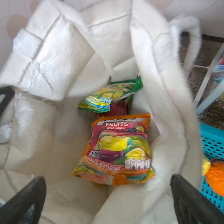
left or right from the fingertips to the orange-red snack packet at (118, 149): right
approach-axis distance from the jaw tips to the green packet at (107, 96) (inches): 8.5
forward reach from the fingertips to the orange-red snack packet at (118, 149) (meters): 0.099
